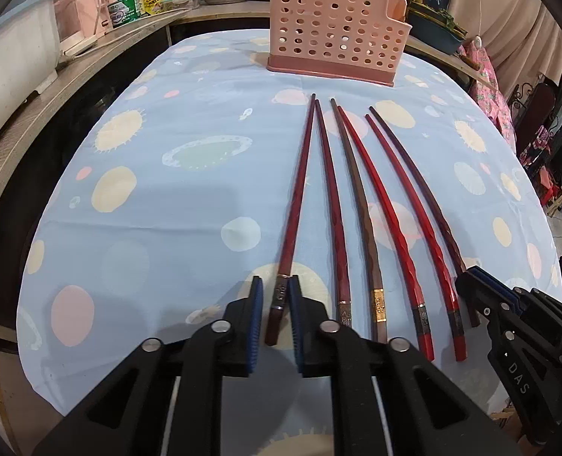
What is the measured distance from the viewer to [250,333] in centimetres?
7.9

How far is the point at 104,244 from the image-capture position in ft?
0.430

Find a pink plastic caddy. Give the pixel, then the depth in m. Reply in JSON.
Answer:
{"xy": [334, 36], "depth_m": 0.203}

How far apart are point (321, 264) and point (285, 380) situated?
0.234 ft

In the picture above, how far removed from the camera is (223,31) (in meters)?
0.379

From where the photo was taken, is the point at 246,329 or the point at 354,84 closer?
the point at 246,329

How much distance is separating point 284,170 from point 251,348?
0.130m

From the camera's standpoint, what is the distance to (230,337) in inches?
2.95

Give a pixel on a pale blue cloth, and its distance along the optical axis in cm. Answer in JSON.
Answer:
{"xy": [155, 212], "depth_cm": 14.6}

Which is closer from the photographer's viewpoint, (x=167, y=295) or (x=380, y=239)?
(x=167, y=295)

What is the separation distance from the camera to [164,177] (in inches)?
6.32

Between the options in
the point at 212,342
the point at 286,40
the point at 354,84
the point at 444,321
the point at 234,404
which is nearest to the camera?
the point at 212,342

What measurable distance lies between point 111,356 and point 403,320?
184mm

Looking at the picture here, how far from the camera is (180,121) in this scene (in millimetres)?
194

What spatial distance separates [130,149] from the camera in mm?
174

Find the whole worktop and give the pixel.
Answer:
(0, 189)

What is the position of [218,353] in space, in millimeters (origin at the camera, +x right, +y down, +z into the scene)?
(-21, 42, 67)

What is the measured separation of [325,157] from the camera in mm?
177

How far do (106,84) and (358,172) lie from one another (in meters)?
0.573

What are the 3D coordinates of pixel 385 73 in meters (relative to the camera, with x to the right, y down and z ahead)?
(0.149, -0.216, 0.246)
